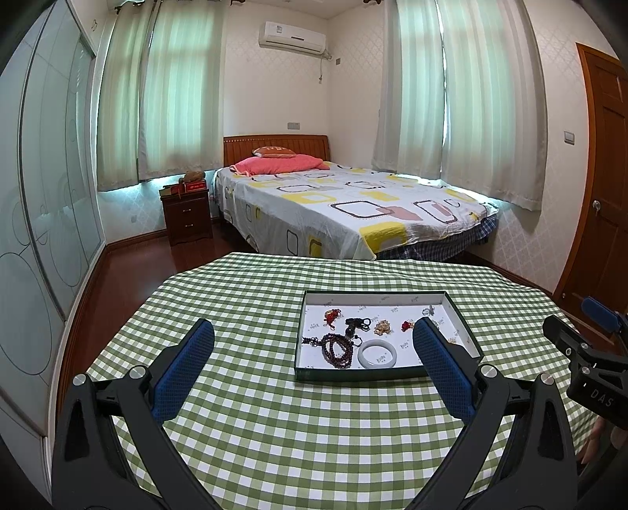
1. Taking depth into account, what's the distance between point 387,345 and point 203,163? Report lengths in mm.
It comes to 2426 mm.
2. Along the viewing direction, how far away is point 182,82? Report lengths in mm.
The depth is 1700 mm.
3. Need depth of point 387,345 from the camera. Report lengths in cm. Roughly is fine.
That's 40 cm.
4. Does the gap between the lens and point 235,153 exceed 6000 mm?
No.
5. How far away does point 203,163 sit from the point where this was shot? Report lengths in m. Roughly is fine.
2.17 m, roughly.
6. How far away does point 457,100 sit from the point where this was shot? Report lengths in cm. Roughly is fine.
Point 457,100 sits about 139 cm away.
